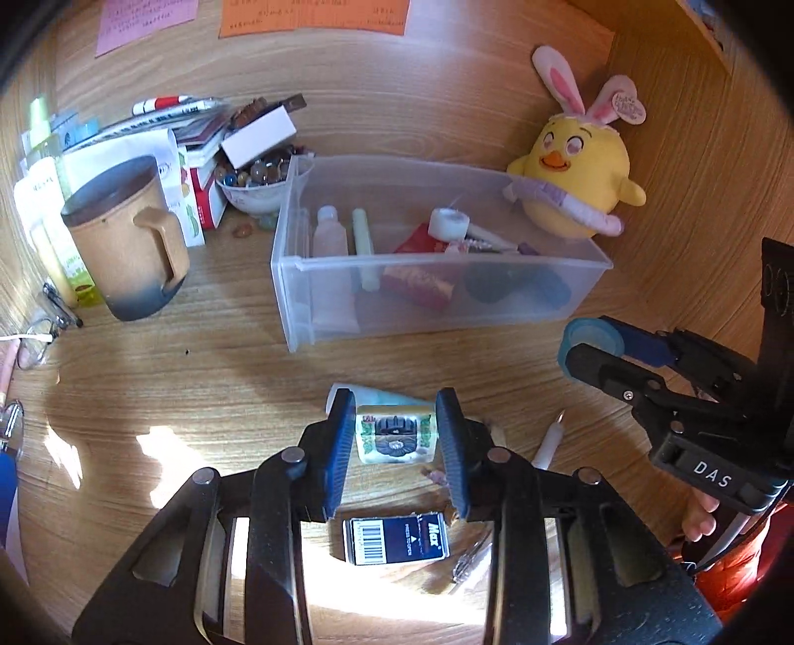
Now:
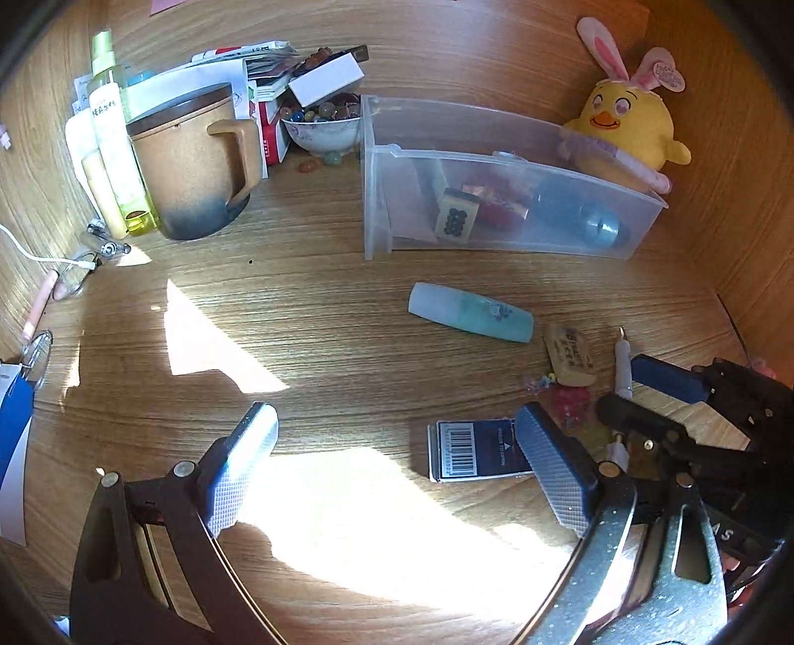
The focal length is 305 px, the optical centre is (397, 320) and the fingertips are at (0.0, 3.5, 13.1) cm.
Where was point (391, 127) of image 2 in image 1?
[324, 191]
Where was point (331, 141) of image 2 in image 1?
[264, 205]
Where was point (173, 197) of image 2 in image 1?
[110, 287]
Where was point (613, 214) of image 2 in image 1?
[549, 283]
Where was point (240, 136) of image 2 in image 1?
[162, 233]
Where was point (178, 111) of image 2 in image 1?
[104, 206]
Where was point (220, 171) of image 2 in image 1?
[152, 259]
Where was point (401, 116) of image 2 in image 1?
[333, 180]
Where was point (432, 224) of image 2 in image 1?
[352, 318]
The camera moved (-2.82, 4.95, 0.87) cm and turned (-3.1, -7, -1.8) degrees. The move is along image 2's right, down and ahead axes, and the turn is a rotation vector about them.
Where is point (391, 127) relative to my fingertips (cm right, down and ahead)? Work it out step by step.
In image 1: (324, 191)
Lens distortion: too large to triangulate
Estimated depth ≈ 26.4 cm
Right of the camera ≈ -0.5 cm
Down from the camera ≈ -19.6 cm
Offset = (right, down, depth) − fingertips = (-0.5, -19.6, 26.4) − (0.0, 3.5, 13.1) = (-0.5, -23.1, 13.3) cm
If I closed now, would that point be between the fingertips? no
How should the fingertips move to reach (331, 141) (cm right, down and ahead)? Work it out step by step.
In image 1: (264, 205)
Lens distortion: too large to triangulate
Estimated depth ≈ 27.0 cm
Right of the camera ≈ -6.7 cm
Down from the camera ≈ -18.4 cm
Offset = (right, down, depth) − fingertips = (-6.7, -18.4, 27.0) − (0.0, 3.5, 13.1) = (-6.7, -21.9, 13.9) cm
If I closed now, would that point be between the fingertips? no
